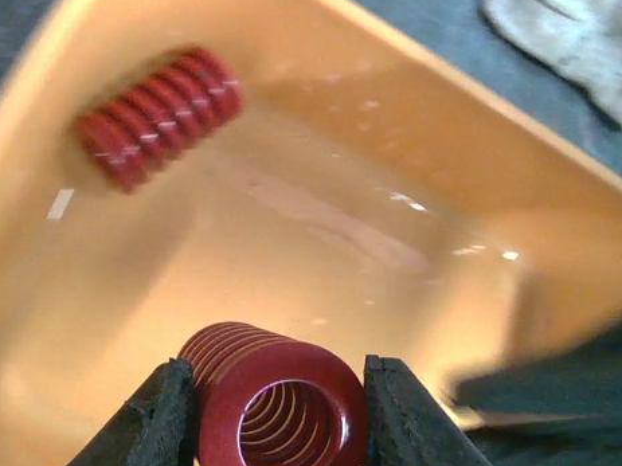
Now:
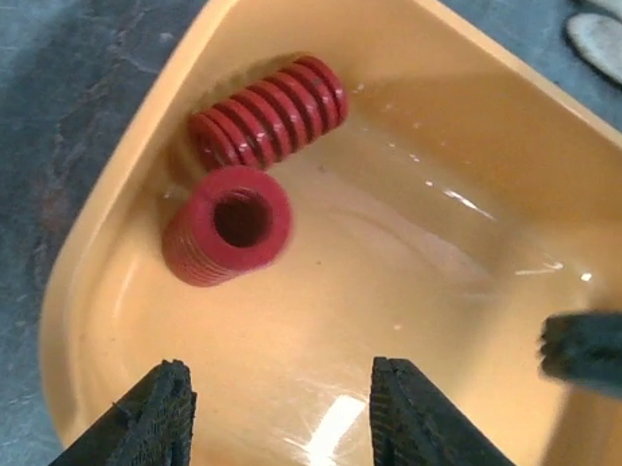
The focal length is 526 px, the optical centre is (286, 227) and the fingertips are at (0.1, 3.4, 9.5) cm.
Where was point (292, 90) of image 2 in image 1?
[179, 85]
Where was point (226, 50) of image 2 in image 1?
[103, 47]
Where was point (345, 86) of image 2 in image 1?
[241, 78]
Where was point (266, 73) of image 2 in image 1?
[154, 68]
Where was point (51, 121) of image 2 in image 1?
out of view
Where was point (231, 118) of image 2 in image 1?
[116, 119]
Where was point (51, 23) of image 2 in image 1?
out of view
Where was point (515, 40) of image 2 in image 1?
[430, 21]
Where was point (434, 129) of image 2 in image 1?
[344, 117]
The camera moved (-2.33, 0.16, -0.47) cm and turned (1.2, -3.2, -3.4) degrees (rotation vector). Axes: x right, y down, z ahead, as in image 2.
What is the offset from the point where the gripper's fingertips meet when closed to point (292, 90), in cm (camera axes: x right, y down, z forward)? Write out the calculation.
In image 1: (179, 85)
Lens distortion: small
With the camera's turn undone = (179, 85) rotated by (-1.2, 3.2, 3.4) degrees = (218, 93)
Disparity in x = 218 - 292 = -74 px
Pixels from centre = 218 - 286 = -68 px
Depth = (focal length * move right - pixels from centre * move ahead) / disparity = (526 * (-2.33) - (-68) * (-0.47)) / (-74) = (-1225.58 - 31.96) / (-74) = -1257.54 / (-74) = 17.0 cm
Right of the camera = (x - centre x) * depth / focal length = (292 - 286) * 17.0 / 526 = 0.2 cm
Down from the camera = (y - centre y) * depth / focal length = (90 - 227) * 17.0 / 526 = -4.4 cm
From the fingertips = (right, down, depth) - fingertips = (0.2, -4.4, 17.0) - (0.1, 3.4, 9.5) = (0.1, -7.8, 7.5) cm
Between the fingers? no
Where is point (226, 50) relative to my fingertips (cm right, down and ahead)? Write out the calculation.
In image 1: (103, 47)
Lens distortion: small
With the camera's turn undone = (103, 47) rotated by (-1.2, 3.2, 3.4) degrees = (147, 53)
Disparity in x = 147 - 226 = -79 px
Pixels from centre = 147 - 286 = -139 px
Depth = (focal length * move right - pixels from centre * move ahead) / disparity = (526 * (-2.33) - (-139) * (-0.47)) / (-79) = (-1225.58 - 65.33) / (-79) = -1290.91 / (-79) = 16.3 cm
Right of the camera = (x - centre x) * depth / focal length = (226 - 286) * 16.3 / 526 = -1.9 cm
Down from the camera = (y - centre y) * depth / focal length = (50 - 227) * 16.3 / 526 = -5.5 cm
From the fingertips = (right, down, depth) - fingertips = (-1.9, -5.5, 16.3) - (0.1, 3.4, 9.5) = (-2.0, -8.9, 6.8) cm
Between the fingers? no
